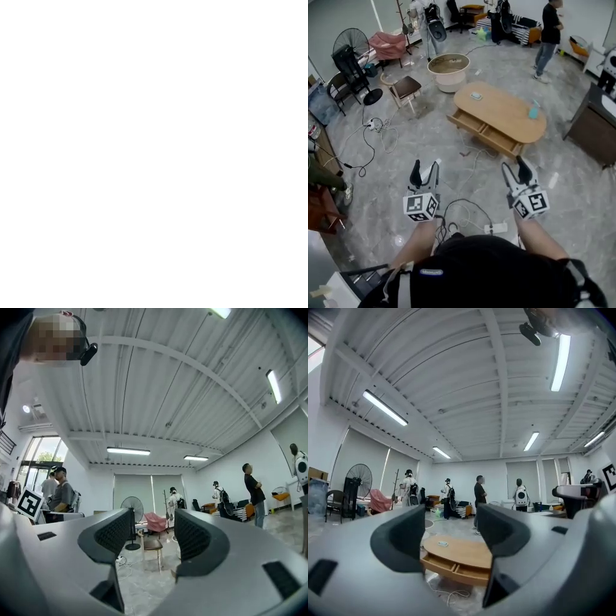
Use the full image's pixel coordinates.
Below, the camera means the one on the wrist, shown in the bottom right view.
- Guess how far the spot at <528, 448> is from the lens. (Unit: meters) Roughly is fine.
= 2.75
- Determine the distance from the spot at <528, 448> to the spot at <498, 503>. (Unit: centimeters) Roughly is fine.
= 244
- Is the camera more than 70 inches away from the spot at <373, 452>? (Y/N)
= Y
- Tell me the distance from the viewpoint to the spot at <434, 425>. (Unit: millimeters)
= 2359
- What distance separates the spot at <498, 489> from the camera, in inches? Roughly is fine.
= 151
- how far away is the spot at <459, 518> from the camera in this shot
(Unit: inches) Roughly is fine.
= 127
